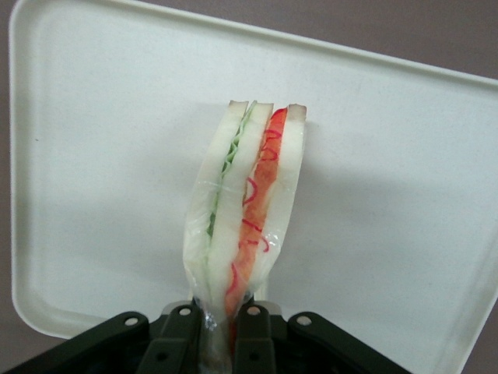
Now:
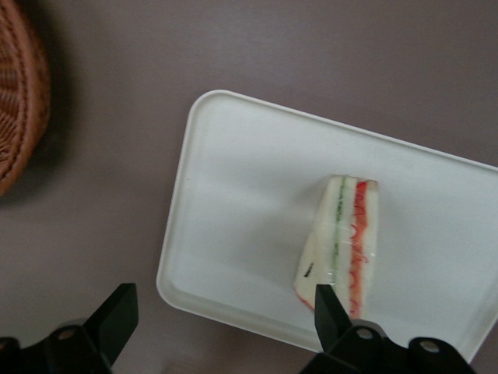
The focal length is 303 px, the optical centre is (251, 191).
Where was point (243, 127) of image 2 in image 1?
[103, 50]
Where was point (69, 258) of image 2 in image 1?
out of view
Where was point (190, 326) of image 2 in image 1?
hidden
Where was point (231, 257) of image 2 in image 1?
[119, 252]
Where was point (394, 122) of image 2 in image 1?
[325, 22]
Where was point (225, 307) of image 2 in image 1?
hidden
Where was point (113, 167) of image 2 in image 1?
out of view
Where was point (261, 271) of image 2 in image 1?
[164, 269]
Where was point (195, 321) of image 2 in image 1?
hidden
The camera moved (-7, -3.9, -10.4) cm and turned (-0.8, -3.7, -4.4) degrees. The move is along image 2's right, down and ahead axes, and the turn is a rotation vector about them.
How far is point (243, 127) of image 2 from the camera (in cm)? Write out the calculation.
Same point in image 1: (103, 50)
Lens distortion: small
With the camera's turn undone = (103, 50) rotated by (0.8, 3.7, 4.4) degrees = (137, 39)
Parallax in x = 137 - 243 = -106 px
Pixels from centre = 137 - 251 = -114 px
Depth = (focal length * move right - pixels from centre * move ahead) / parallax = (303 * (-7) - (-114) * (-10.4)) / (-106) = (-2121 - 1185.6) / (-106) = -3306.6 / (-106) = 31.2 cm
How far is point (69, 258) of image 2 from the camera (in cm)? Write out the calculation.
Same point in image 1: out of view, so can't triangulate
Depth by eye ~ 38.7 cm
